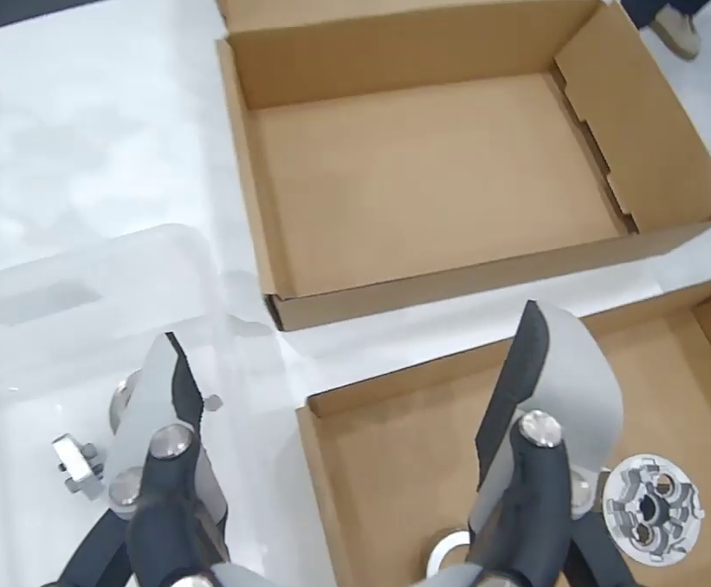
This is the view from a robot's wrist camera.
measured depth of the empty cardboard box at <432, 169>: 342 mm
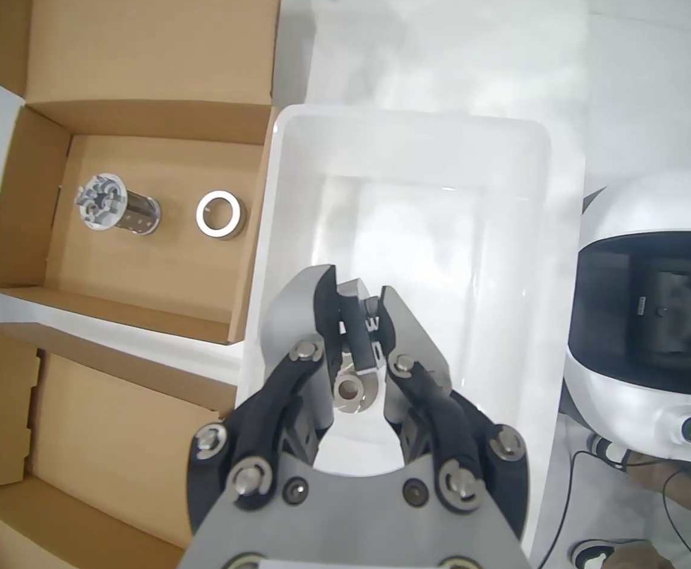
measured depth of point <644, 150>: 833 mm
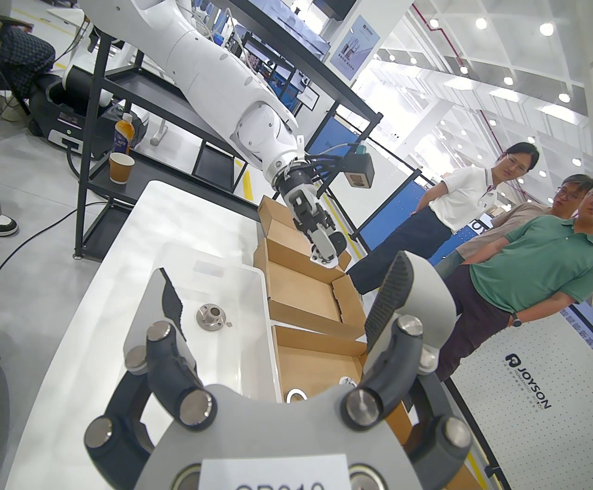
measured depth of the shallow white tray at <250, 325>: 405 mm
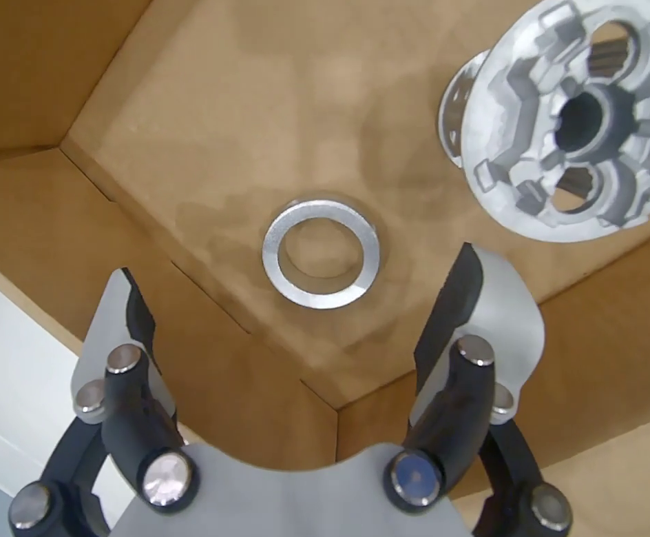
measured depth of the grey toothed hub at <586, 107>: 71 mm
